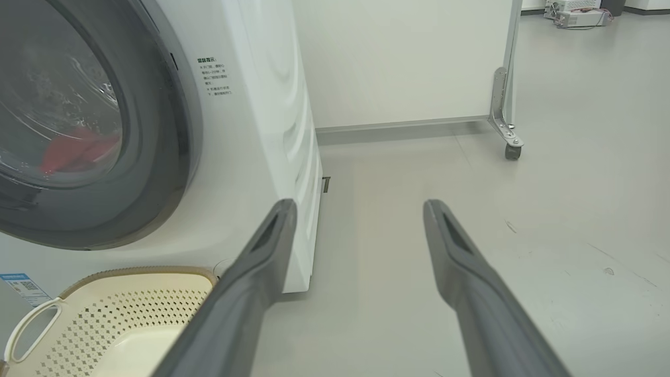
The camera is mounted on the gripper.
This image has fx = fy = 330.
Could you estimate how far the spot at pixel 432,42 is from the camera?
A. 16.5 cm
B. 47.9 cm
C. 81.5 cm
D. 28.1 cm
C
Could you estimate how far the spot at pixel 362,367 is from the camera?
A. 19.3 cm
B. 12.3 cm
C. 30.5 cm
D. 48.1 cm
D
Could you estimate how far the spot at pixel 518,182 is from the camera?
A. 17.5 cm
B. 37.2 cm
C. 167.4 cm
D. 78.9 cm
D
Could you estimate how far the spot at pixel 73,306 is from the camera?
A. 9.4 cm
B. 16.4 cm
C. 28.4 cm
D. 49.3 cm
D
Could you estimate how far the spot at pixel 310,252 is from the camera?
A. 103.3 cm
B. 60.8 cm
B
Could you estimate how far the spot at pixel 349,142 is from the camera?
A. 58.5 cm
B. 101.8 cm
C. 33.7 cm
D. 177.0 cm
B
